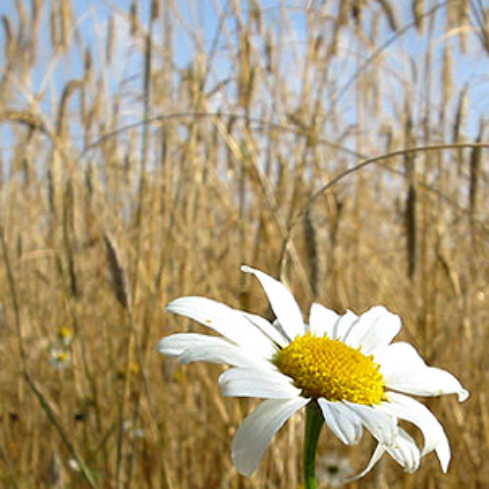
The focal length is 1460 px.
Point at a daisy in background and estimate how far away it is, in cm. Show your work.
Pixel: (318, 373)
Edge pixels: (169, 311), (463, 399)
Span in pixels = sqrt((463 - 169)^2 + (399 - 311)^2) = 307 px
Actual span ≈ 4.2 cm
Distance = focal length * actual span / span in pixels = 1460 * 4.2 / 307 = 20.0 cm
